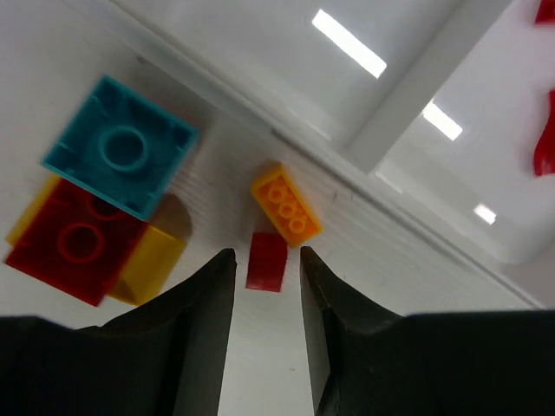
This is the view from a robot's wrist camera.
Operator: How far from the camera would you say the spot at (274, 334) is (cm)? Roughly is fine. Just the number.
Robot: 18
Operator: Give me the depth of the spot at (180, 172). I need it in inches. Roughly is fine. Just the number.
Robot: 6
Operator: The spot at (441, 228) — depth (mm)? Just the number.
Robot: 148
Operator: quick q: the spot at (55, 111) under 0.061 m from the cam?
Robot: no
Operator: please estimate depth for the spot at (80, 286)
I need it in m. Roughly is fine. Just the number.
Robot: 0.11
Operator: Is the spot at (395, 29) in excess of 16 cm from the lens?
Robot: no
